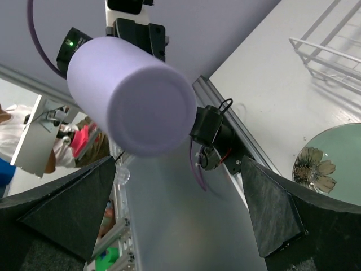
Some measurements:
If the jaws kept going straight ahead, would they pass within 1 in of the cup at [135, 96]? No.
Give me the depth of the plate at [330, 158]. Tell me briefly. That's 16.0 in.
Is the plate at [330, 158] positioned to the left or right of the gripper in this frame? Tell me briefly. right
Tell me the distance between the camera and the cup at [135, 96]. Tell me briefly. Roughly 5.1 in.
